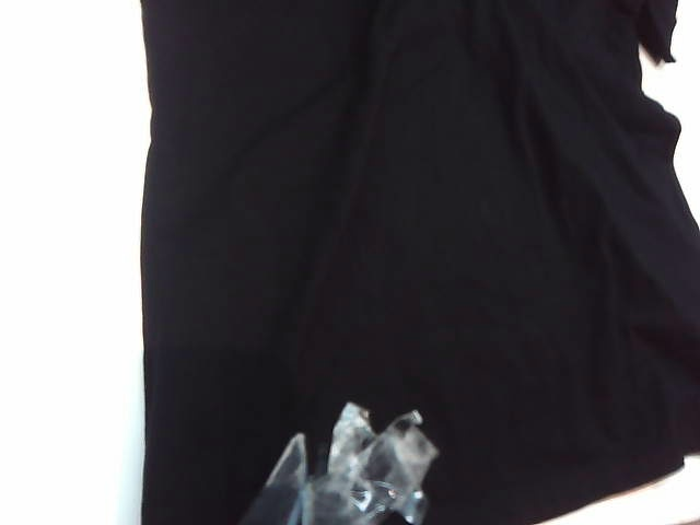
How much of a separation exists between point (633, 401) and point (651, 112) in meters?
0.292

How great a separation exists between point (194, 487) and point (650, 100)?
1.673 ft

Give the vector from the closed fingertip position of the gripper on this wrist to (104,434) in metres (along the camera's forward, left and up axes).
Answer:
(0.093, 0.086, -0.026)

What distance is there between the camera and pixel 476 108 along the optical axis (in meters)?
0.343

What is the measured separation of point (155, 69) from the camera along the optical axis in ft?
0.793

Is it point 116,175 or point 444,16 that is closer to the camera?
point 116,175

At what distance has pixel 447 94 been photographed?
1.095 feet

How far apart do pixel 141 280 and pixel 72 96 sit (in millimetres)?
89

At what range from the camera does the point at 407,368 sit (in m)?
0.255

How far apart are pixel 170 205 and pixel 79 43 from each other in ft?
0.287

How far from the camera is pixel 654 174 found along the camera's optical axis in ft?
1.404

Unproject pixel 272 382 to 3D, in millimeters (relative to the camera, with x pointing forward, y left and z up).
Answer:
(221, 38, -53)

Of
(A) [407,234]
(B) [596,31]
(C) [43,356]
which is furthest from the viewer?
(B) [596,31]

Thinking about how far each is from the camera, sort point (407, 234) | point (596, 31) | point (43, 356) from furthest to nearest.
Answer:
1. point (596, 31)
2. point (407, 234)
3. point (43, 356)

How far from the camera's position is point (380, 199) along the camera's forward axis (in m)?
0.280

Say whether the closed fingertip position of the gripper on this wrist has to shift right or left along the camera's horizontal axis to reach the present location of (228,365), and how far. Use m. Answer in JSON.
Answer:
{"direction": "left", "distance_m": 0.047}

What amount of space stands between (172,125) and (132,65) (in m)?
0.036

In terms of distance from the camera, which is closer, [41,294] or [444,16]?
[41,294]

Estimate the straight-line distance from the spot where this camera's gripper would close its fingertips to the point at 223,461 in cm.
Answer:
12.3

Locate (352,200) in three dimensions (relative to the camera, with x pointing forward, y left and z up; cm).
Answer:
(27.0, 0.4, 3.4)

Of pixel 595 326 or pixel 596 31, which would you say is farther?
pixel 596 31

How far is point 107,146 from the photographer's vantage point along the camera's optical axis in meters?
0.221

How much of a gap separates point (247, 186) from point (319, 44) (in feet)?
0.360

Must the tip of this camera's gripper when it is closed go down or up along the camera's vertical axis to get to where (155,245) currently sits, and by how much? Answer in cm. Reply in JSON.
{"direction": "up", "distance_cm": 4.6}

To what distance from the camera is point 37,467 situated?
0.175 meters

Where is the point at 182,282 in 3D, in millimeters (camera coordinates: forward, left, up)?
(216, 77, -8)

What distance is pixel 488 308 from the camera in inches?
11.60
